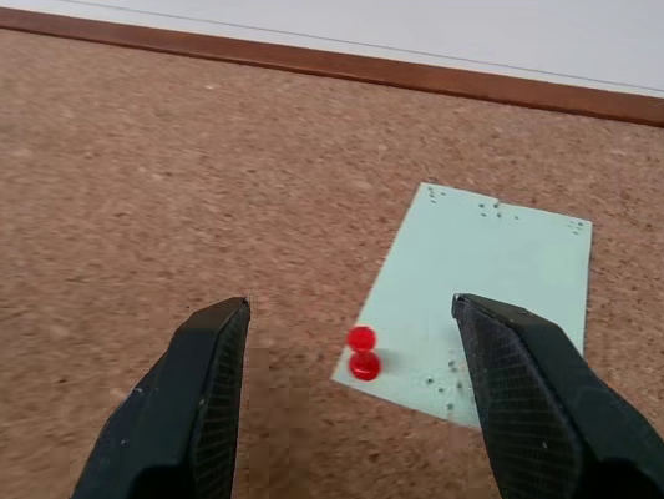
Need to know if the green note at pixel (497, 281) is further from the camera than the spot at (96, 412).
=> Yes.
